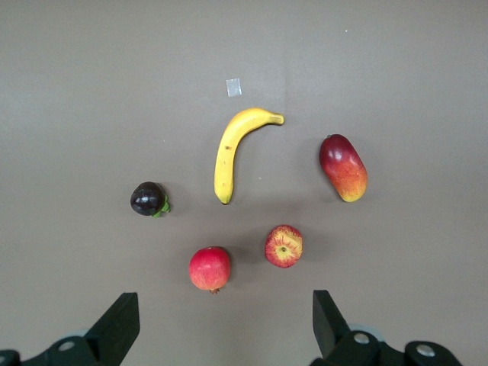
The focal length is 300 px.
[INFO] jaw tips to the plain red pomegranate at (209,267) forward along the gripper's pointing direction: 0.35 m
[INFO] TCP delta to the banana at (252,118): 0.02 m to the right, 0.15 m up and 0.36 m forward
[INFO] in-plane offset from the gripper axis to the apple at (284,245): 0.07 m to the right and 0.07 m down
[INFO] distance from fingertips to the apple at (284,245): 0.35 m
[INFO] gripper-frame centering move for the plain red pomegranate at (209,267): 0.06 m to the left and 0.11 m down
